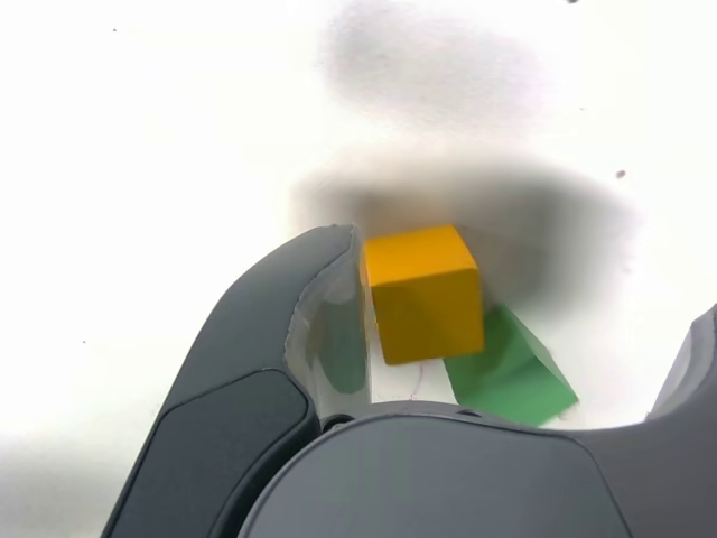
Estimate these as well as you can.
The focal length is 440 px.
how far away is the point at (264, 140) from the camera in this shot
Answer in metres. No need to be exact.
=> 0.17 m
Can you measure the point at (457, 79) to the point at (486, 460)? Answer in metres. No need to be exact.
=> 0.15 m
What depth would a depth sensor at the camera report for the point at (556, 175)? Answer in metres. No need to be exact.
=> 0.18 m
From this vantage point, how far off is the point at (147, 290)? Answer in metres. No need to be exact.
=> 0.20 m
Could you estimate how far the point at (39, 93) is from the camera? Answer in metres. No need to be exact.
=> 0.16 m
